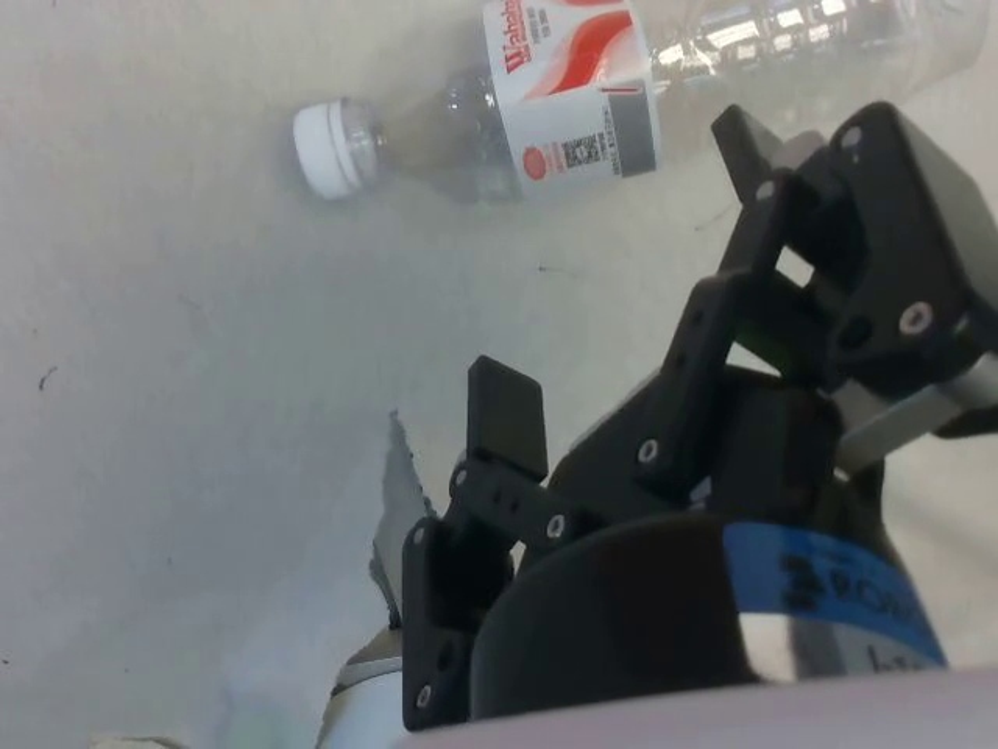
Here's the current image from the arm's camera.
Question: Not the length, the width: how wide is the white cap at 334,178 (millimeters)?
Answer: Something like 17mm.

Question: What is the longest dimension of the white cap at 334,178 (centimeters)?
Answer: 3cm or so.

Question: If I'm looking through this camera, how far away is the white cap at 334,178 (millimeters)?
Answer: It's 332mm away.

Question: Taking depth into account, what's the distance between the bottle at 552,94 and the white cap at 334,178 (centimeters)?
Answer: Best guess: 8cm.

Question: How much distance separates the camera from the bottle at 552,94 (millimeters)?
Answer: I'd estimate 297mm.

